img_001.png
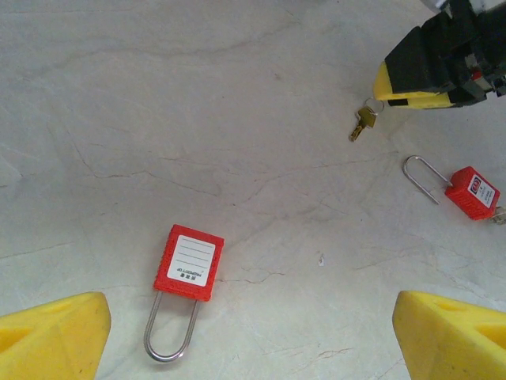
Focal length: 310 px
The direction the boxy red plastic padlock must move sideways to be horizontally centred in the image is left.
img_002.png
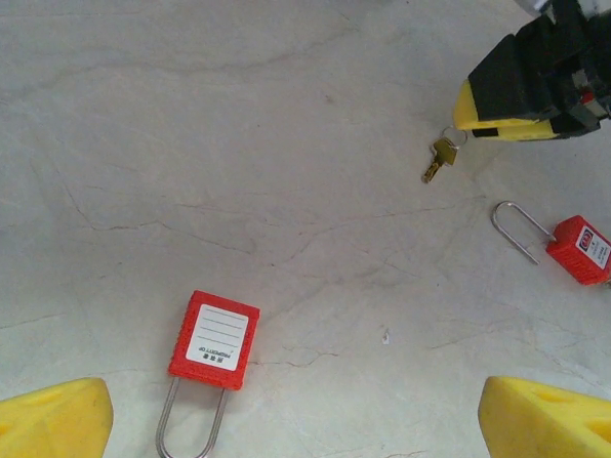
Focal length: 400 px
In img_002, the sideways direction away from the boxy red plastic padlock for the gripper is left.
